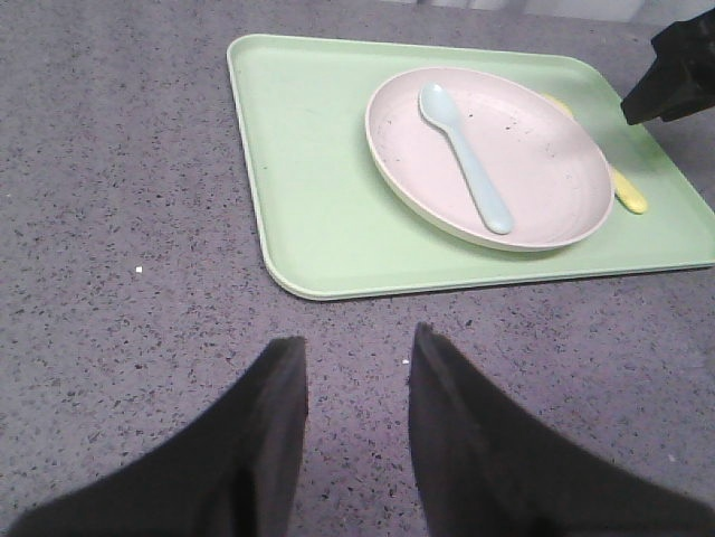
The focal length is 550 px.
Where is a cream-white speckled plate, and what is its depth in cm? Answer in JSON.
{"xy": [488, 157], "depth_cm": 45.0}
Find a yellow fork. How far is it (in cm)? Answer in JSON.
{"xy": [628, 196], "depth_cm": 45.6}
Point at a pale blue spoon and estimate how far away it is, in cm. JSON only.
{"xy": [466, 157], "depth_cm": 43.0}
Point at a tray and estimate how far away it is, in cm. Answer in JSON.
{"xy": [314, 168], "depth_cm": 40.1}
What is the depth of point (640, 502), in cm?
6.2
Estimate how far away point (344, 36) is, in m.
0.53
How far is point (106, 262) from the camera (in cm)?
31.5
